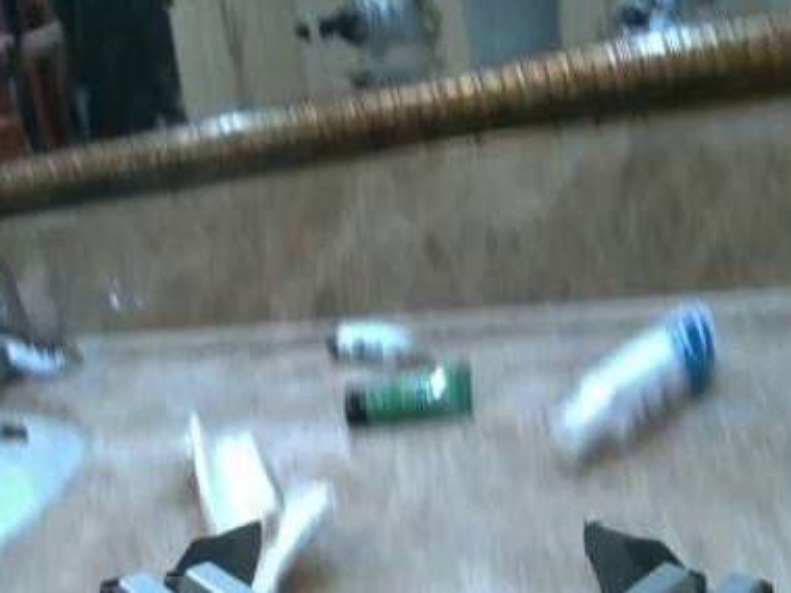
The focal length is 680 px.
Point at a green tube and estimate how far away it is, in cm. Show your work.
Pixel: (440, 392)
Edges: (346, 401), (471, 389)
Span in the image = √((471 - 346)² + (401 - 389)²) = 126 px
True span ≈ 9.8 cm
Distance from the camera = focal length · true span / span in the image = 680 · 9.8 / 126 = 52.9 cm
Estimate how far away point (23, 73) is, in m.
1.631
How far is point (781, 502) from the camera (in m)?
0.386
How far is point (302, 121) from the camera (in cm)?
67.3
